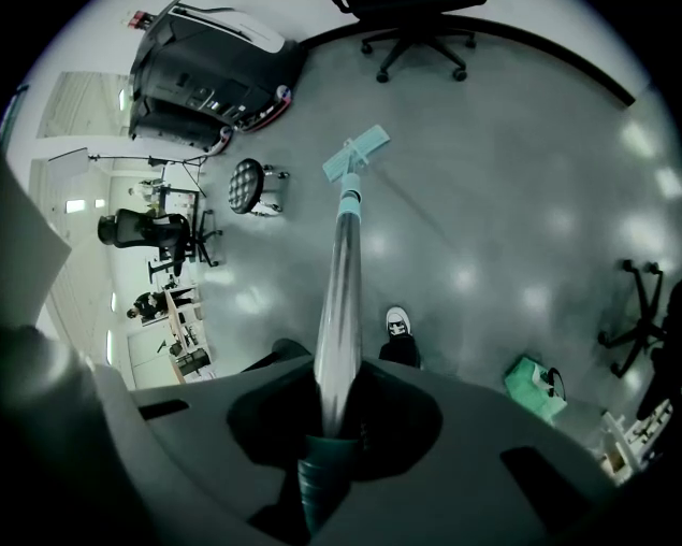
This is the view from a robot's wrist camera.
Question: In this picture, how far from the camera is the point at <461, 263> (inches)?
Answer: 23.1 inches

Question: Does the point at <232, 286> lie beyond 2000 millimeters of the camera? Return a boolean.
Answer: false

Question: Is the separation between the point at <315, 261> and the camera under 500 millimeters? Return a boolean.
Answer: false

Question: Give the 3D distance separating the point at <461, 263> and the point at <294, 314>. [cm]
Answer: 100.4 centimeters

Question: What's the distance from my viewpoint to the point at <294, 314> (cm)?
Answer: 107.1 centimeters

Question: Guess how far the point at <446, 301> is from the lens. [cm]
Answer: 63.5 centimeters

